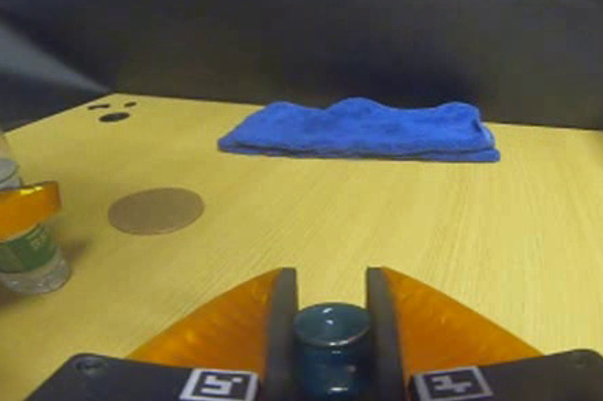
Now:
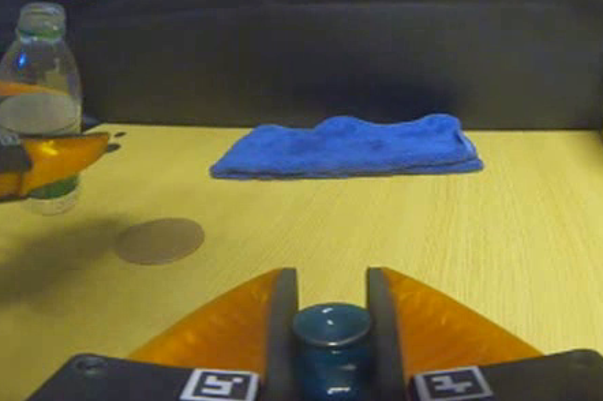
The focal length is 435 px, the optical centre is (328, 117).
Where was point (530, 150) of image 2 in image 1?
[548, 145]
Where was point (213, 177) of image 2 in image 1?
[220, 150]
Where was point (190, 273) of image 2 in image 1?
[188, 243]
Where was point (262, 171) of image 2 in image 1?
[272, 146]
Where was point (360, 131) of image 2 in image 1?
[376, 114]
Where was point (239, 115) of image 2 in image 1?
[254, 89]
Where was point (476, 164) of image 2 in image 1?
[493, 154]
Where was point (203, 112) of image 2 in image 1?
[218, 85]
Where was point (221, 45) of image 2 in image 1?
[244, 18]
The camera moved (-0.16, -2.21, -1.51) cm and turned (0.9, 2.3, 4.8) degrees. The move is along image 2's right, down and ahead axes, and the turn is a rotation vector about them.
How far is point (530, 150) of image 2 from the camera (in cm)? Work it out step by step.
In image 1: (548, 145)
Lens distortion: too large to triangulate
Estimated depth ~ 54.9 cm
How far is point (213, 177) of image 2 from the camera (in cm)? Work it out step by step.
In image 1: (220, 150)
Lens distortion: too large to triangulate
Estimated depth ~ 57.1 cm
